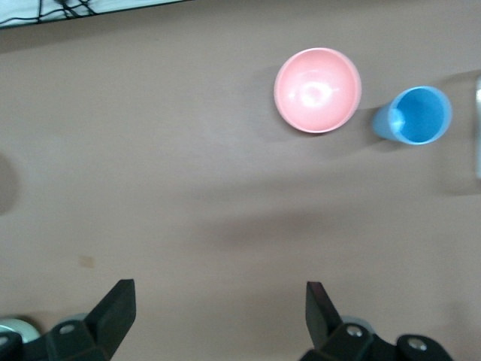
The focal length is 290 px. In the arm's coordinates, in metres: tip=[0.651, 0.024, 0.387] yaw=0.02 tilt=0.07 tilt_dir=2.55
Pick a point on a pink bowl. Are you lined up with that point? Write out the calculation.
Pink bowl: pixel (318, 83)
Where the gripper would land: (246, 197)
Error right in the image: about 0.131 m
Error up in the image: about 0.203 m
Image right, in the arm's axes = (cos(yaw), sin(yaw)) = (cos(0.02), sin(0.02)) = (1.000, 0.020)
Image up, in the arm's axes = (-sin(yaw), cos(yaw)) = (-0.020, 1.000)
Move = error right * image right + error up * image up = 0.131 * (1.000, 0.020) + 0.203 * (-0.020, 1.000) = (0.127, 0.206) m
Goal = tip + move = (0.651, 0.024) + (0.127, 0.206) = (0.778, 0.230) m
Length of the move = sqrt(0.127^2 + 0.206^2) = 0.242 m
Lined up (within 0.02 m)? 0.242 >= 0.02, so no
